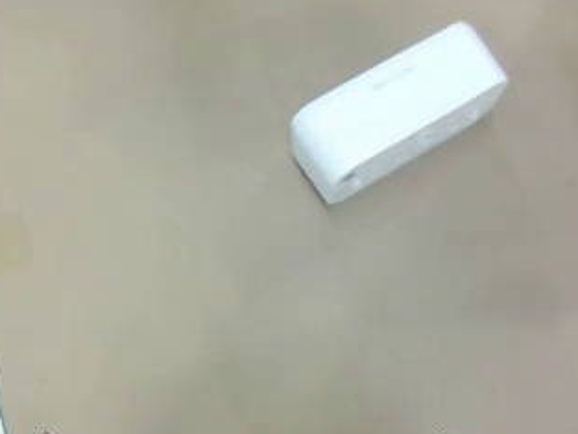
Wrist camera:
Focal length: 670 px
**Checking: how far is the spot at pixel [216, 124] from the spot at pixel [21, 39] in cm? Tell me briefly.**
roughly 17.5 centimeters

**Checking: how far is the spot at pixel [91, 287] from the spot at pixel [357, 41] in cm? Tell me briefly.**
roughly 25.6 centimeters

**Checking: how far is the spot at pixel [87, 120] from the spot at pixel [445, 6] in cm? Tell me briefly.**
roughly 27.9 centimeters

**For this image, determine the depth of the spot at pixel [185, 19]. (Unit: cm) Tell me briefly.**
48.3 centimeters from the camera.

**Compute the depth of the spot at pixel [87, 120] in camera coordinates. (Unit: cm) Tell me briefly.**
Looks like 46.2 centimeters.

**Say the depth of the spot at pixel [357, 41]. (Unit: cm) Tell me briefly.**
I'd say 47.7 centimeters.

